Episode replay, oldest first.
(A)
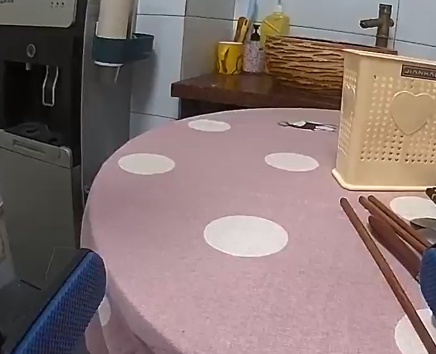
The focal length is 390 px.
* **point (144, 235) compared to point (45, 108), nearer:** Point (144, 235)
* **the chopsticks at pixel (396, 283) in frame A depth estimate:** 25.9 centimetres
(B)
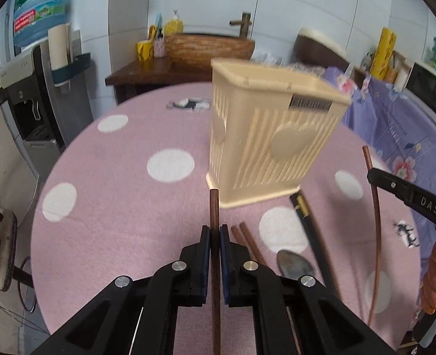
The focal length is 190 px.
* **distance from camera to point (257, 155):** 16.8 centimetres
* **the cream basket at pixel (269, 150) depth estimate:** 16.9 centimetres
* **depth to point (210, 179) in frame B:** 24.8 centimetres
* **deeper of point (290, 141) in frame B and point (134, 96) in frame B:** Point (134, 96) in frame B
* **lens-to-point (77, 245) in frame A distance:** 104.7 centimetres
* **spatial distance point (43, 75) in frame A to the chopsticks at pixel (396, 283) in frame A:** 97.0 centimetres
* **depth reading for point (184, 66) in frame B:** 60.9 centimetres
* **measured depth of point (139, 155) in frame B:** 27.3 centimetres
